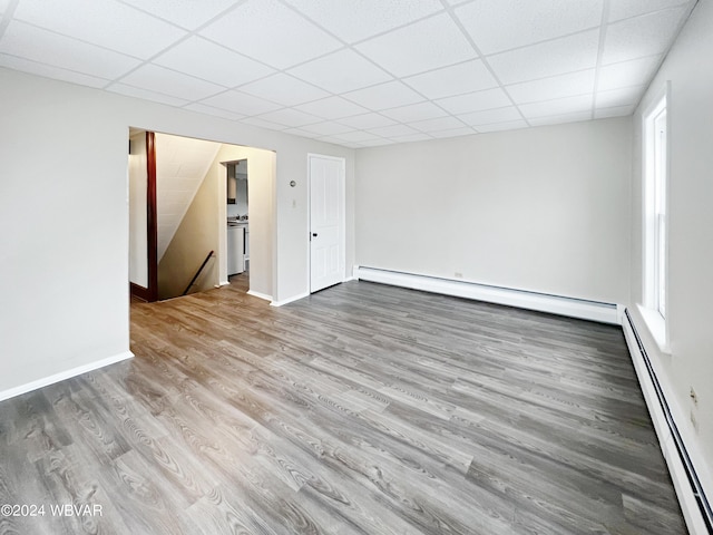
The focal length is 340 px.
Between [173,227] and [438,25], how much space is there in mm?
5816

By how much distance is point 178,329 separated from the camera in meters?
3.94

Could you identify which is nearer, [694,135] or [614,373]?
[694,135]

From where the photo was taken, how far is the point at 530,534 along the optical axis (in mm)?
1468

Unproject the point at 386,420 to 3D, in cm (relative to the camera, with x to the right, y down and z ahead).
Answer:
(20, 103, 229)

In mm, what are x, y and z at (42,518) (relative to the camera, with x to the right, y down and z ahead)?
(-1433, 1148, 1560)

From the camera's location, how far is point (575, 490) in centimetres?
170

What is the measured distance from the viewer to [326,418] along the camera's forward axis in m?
2.31

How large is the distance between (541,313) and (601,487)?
3132 millimetres

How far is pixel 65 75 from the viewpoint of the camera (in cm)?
260

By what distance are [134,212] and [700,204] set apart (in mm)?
6100

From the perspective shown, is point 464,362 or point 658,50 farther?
point 464,362

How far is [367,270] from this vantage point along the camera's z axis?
21.0ft

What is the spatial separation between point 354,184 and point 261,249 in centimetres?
215

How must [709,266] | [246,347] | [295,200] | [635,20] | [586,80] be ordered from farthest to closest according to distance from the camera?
1. [295,200]
2. [246,347]
3. [586,80]
4. [635,20]
5. [709,266]

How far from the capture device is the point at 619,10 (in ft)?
5.95

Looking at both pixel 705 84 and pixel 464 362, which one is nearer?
pixel 705 84

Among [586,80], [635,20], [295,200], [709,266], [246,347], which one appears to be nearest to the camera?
[709,266]

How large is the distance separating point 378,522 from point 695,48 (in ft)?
9.27

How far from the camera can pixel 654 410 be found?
7.29 ft

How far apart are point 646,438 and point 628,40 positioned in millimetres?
2459

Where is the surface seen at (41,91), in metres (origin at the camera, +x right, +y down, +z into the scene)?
(-2.40, -1.34, 2.61)

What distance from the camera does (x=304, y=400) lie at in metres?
2.52
